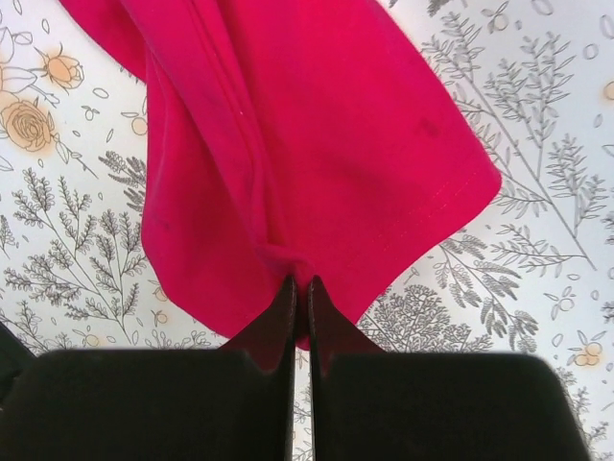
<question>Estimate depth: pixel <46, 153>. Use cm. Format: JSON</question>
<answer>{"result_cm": 21.1}</answer>
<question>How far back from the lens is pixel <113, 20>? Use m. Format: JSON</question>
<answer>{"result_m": 0.181}</answer>
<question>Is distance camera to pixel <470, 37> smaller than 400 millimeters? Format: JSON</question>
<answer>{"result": true}</answer>
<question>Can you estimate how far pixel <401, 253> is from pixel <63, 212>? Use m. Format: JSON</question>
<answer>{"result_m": 0.199}</answer>
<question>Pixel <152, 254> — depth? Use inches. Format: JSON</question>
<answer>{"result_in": 7.9}</answer>
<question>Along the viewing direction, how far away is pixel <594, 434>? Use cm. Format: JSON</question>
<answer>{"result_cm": 24.6}</answer>
